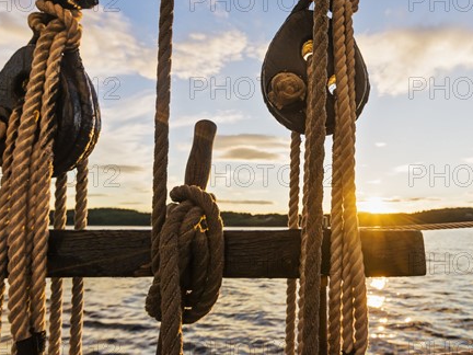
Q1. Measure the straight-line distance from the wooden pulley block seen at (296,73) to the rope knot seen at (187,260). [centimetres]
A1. 33.7 centimetres.

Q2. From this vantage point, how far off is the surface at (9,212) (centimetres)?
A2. 87.6 centimetres.

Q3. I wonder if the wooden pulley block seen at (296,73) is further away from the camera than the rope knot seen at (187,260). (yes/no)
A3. Yes.

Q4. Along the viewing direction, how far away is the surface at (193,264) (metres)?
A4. 0.810 metres.

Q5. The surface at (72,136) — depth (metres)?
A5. 0.964 metres.

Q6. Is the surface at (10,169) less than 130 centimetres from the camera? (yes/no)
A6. Yes.

